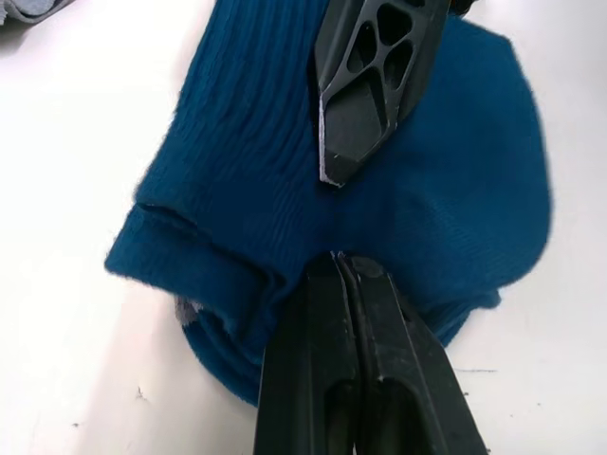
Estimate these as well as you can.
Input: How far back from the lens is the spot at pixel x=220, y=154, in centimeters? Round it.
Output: It's 8 centimeters away.
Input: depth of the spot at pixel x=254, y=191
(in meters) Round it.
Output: About 0.08 meters.
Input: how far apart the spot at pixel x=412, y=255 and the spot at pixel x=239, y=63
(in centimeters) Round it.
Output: It comes to 6 centimeters.
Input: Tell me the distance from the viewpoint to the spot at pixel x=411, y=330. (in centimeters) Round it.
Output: 7 centimeters from the camera.
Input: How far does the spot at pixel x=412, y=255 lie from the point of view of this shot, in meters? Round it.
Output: 0.09 meters, roughly.
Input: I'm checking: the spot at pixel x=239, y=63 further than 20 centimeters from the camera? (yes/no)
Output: No.
